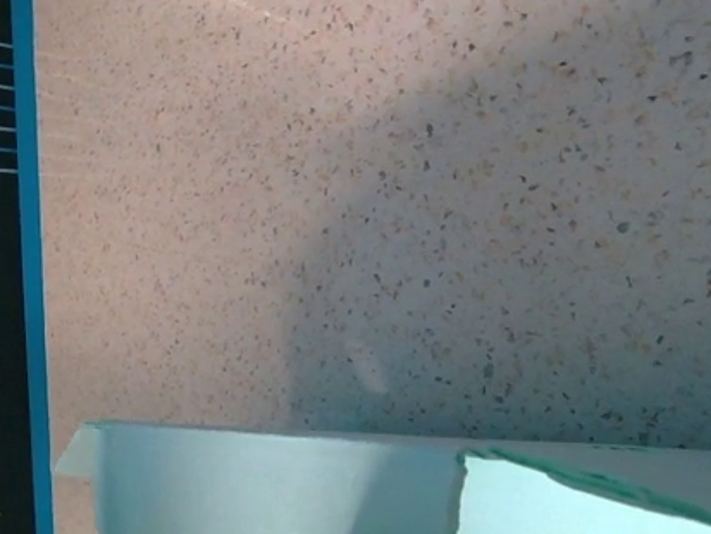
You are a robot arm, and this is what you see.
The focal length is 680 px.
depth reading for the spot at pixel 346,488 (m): 0.093
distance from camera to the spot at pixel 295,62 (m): 0.294
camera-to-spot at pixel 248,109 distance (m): 0.321
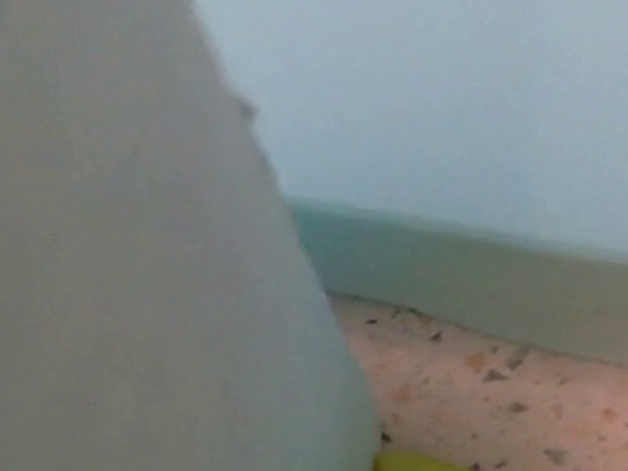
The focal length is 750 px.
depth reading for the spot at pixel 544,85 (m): 0.073
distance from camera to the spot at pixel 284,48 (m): 0.079
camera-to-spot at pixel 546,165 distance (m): 0.071
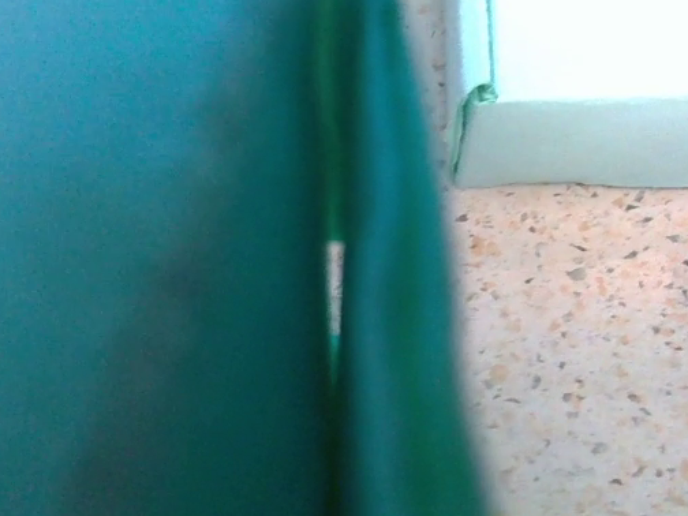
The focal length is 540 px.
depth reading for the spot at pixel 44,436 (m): 0.111
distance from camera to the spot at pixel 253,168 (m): 0.146
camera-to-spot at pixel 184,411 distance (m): 0.118
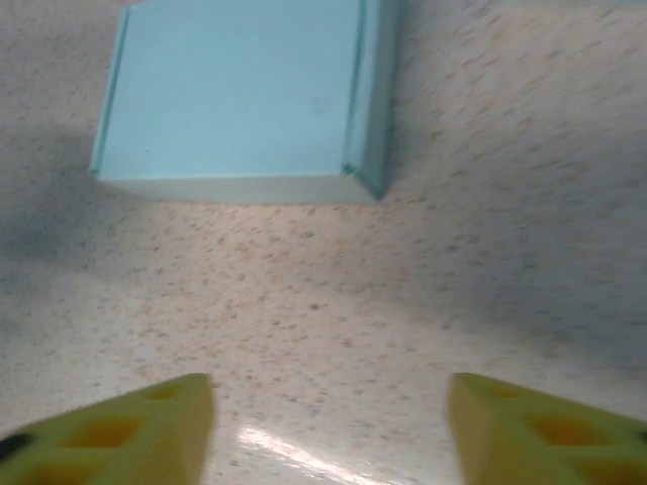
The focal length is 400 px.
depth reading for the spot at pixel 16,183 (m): 0.305
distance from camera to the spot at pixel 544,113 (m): 0.169
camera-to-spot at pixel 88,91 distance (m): 0.288
